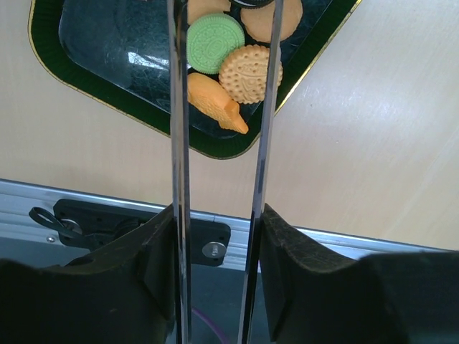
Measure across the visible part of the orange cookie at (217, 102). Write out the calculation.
True span ≈ 2.4 cm
Edges: (208, 115), (226, 92)
Span in pixels = √((226 - 208)² + (115 - 92)²) = 29 px
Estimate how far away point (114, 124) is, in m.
0.256
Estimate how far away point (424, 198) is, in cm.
30.6
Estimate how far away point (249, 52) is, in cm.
19.5
